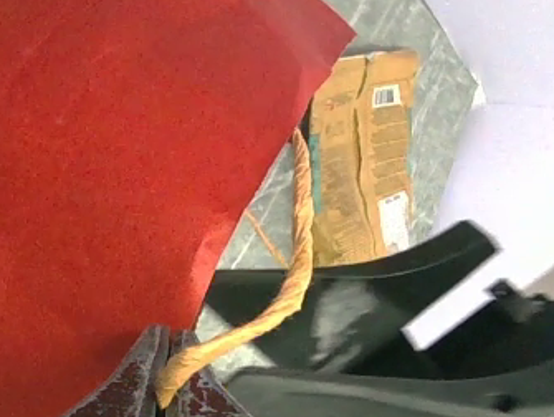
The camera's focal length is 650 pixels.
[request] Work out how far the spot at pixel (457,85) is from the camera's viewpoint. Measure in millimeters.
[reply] ~959 mm.
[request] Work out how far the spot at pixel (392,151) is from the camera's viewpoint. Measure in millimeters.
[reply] ~808 mm.
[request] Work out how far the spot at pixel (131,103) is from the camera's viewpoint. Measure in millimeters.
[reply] ~184 mm.
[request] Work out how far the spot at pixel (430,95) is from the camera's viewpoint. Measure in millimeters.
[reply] ~903 mm.
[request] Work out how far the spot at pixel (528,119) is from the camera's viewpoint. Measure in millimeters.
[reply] ~1014 mm.
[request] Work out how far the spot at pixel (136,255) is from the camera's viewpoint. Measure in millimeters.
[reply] ~170 mm.
